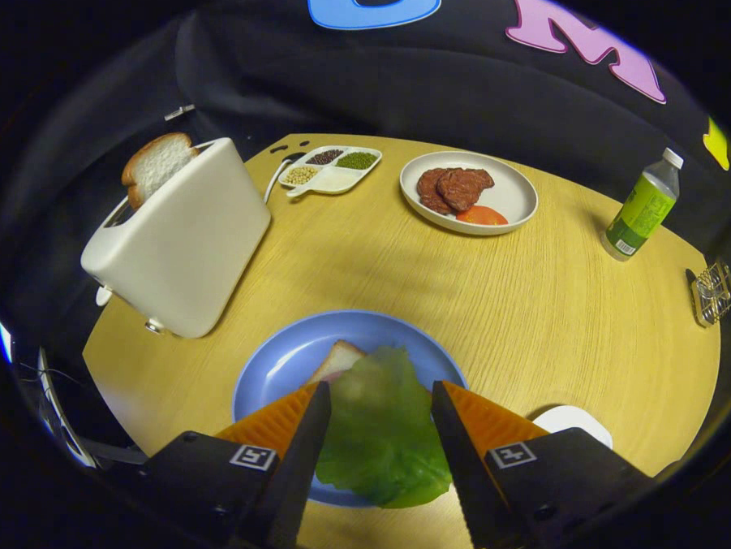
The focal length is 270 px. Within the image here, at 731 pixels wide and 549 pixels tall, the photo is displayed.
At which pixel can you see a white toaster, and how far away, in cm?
(183,241), 20.9 cm

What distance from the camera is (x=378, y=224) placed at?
1.119 ft

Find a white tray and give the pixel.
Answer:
[573,424]

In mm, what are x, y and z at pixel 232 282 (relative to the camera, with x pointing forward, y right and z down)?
(284, -156, 9)

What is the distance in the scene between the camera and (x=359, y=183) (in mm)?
407

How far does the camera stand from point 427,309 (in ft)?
0.837

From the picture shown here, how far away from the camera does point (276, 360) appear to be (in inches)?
8.47

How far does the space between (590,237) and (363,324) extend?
352mm

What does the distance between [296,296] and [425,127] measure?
492mm

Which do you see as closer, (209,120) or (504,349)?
(504,349)

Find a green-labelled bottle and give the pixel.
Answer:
[642, 209]

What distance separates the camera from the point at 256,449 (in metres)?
0.066

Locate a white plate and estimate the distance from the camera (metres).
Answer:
(516, 194), 0.337 metres

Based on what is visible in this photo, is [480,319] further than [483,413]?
Yes

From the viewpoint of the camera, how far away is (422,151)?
0.458 metres

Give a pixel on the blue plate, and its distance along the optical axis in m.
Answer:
[281, 363], 0.216 m

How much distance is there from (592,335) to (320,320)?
289 mm

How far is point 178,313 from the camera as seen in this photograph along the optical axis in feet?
0.711

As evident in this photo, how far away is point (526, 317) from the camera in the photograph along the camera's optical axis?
0.234 metres

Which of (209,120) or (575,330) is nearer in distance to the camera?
(575,330)

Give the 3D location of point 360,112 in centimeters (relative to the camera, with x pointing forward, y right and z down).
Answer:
(52.0, -2.0, -44.0)

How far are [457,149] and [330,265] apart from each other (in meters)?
0.386

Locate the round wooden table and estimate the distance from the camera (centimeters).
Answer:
(548,306), 23.6 centimeters
